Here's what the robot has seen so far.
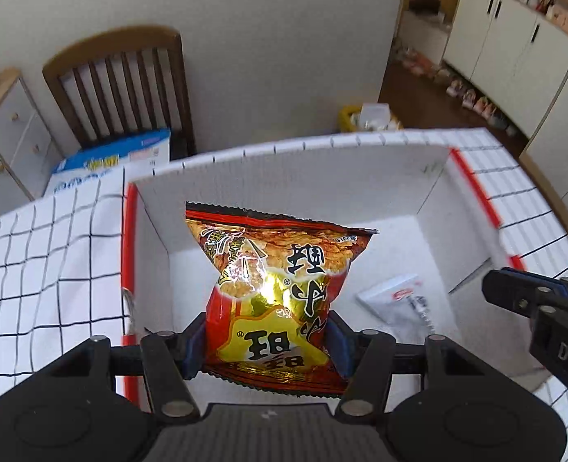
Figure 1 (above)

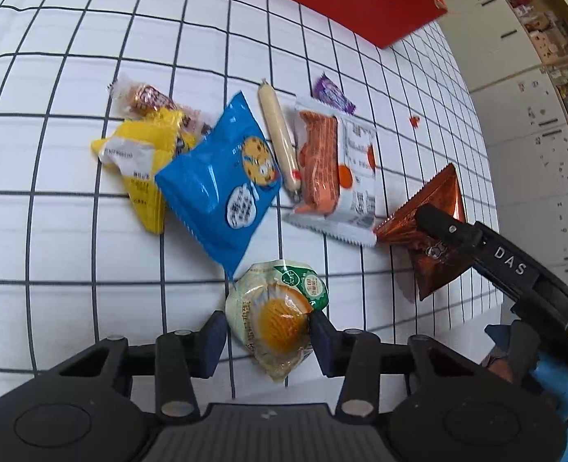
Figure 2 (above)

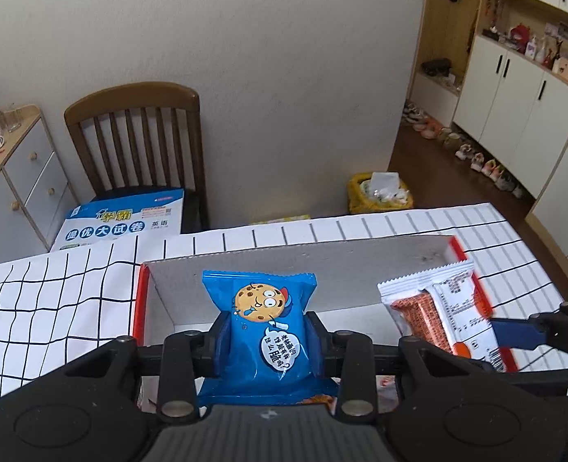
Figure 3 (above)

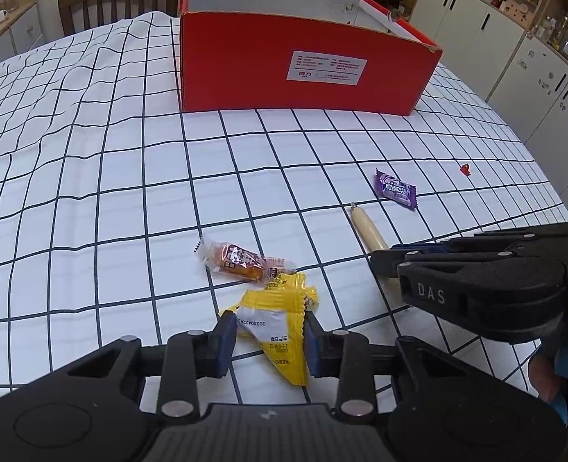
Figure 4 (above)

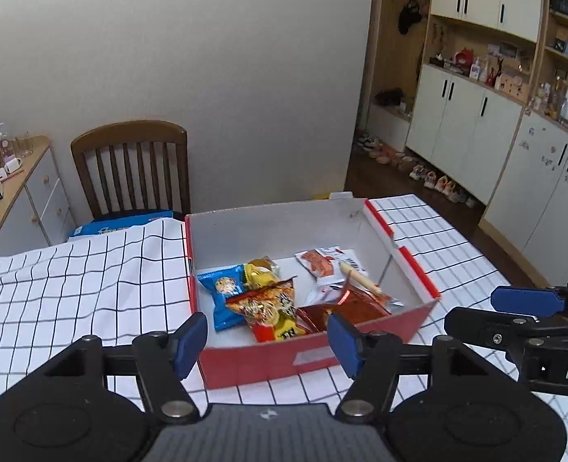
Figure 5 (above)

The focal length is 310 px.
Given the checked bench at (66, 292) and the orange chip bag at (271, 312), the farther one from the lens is the checked bench.
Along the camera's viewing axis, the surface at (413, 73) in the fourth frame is 11 inches out.
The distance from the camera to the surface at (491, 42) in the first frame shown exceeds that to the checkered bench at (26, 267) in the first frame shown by 45 inches.
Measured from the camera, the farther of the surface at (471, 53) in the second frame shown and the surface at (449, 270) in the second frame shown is the surface at (471, 53) in the second frame shown.
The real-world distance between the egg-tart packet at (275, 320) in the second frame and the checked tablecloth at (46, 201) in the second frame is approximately 5 inches.
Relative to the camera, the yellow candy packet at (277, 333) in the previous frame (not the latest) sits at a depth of 5 inches.
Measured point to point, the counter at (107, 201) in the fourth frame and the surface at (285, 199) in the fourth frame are 5 inches apart.
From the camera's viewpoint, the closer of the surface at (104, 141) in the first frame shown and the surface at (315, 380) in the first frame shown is the surface at (315, 380) in the first frame shown.
